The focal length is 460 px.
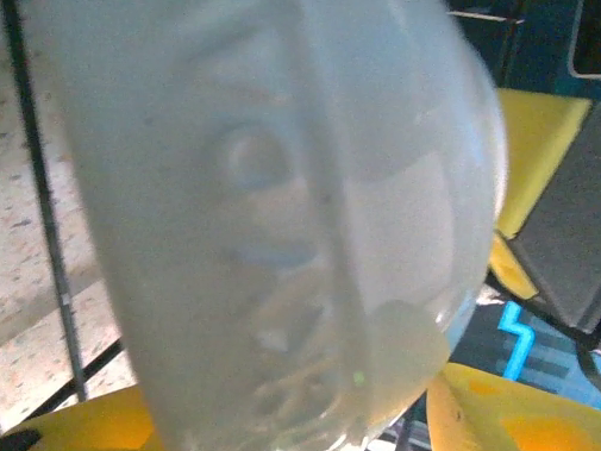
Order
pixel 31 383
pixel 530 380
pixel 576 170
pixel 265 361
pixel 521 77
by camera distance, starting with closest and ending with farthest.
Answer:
1. pixel 265 361
2. pixel 576 170
3. pixel 31 383
4. pixel 521 77
5. pixel 530 380

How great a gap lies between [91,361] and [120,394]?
0.12m

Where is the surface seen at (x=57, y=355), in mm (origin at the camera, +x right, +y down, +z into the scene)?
(-83, 45, 164)

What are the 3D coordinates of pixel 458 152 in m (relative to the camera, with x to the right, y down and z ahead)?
(0.021, -0.010, 0.060)

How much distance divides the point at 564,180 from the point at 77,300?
0.513 feet

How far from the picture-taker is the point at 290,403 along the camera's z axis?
0.06m

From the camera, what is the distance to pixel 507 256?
114 millimetres

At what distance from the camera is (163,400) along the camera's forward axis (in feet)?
0.18

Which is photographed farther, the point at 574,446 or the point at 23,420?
the point at 23,420

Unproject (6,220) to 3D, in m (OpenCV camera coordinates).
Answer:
(-0.081, -0.001, 0.132)

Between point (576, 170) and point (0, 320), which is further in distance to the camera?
point (0, 320)

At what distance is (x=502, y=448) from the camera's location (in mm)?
59

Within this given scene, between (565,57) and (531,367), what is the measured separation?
1.310 feet

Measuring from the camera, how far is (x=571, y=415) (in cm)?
6.6

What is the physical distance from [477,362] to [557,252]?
59.6 cm

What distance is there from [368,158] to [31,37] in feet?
0.37

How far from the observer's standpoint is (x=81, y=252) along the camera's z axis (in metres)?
0.16

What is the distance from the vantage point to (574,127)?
9.8cm

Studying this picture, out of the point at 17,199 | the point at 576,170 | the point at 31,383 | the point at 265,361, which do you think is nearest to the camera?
the point at 265,361

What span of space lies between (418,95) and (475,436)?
1.81 inches

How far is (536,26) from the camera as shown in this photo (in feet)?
1.43

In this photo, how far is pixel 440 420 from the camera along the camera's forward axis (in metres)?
0.08

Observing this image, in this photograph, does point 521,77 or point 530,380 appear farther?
point 530,380
